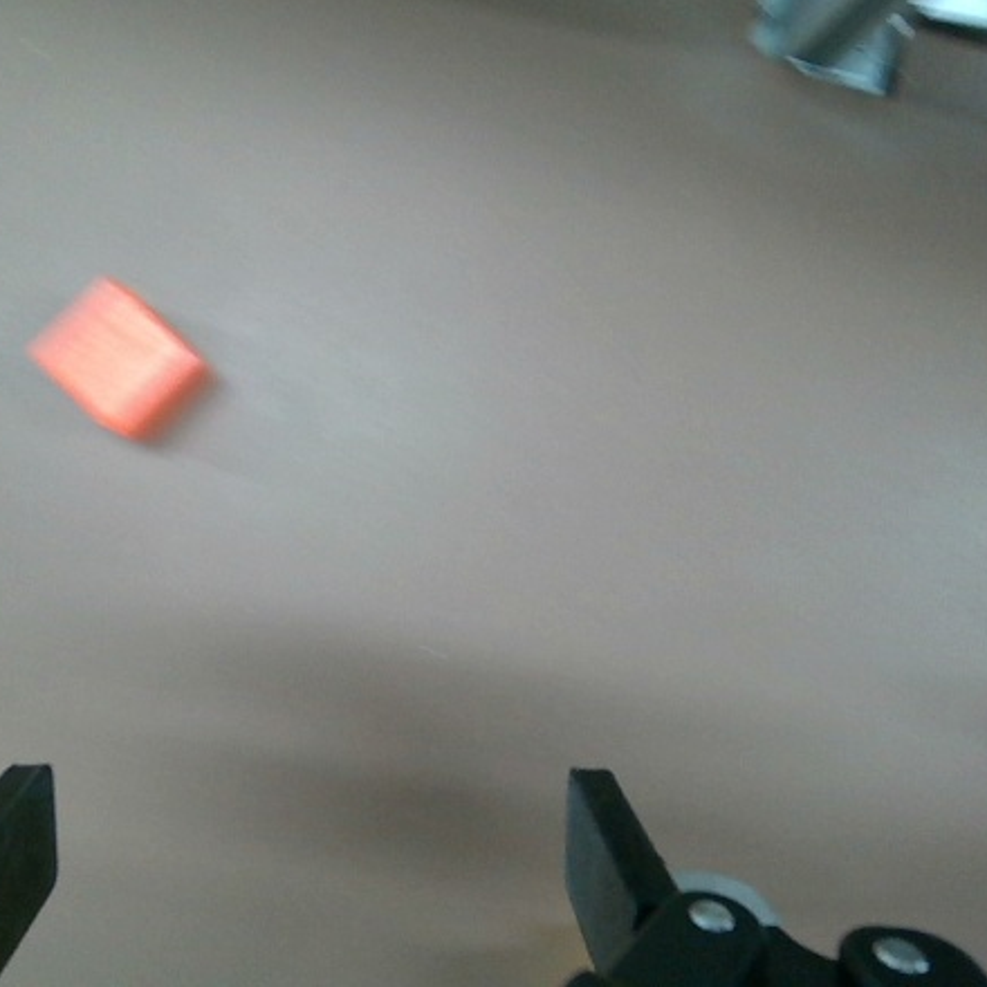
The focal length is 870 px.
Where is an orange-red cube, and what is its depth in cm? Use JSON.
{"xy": [108, 348], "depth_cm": 38.1}
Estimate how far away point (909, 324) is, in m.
0.432
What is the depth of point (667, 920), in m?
0.105
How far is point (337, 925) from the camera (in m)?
0.420
